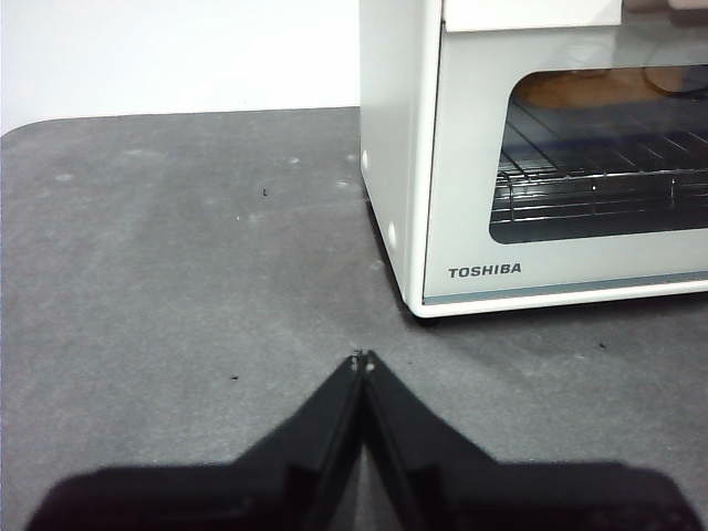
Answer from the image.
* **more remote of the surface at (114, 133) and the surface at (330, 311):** The surface at (114, 133)
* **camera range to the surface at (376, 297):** 33.7 cm
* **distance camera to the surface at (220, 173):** 51.5 cm
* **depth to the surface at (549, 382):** 27.4 cm
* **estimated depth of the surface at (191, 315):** 32.5 cm
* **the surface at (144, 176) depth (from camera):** 50.9 cm
